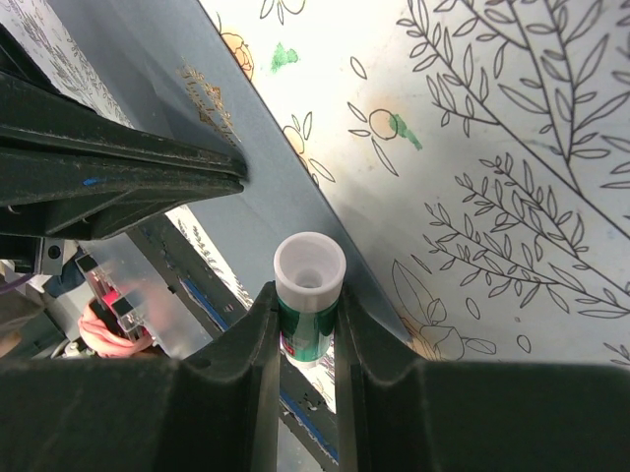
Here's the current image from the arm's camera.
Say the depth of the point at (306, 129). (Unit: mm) 117
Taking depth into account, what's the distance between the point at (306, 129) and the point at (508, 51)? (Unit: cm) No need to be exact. 6
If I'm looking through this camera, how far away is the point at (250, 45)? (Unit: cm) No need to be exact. 11
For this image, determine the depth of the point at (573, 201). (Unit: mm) 75
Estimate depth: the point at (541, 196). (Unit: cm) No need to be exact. 8
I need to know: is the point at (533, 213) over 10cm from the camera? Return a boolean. False
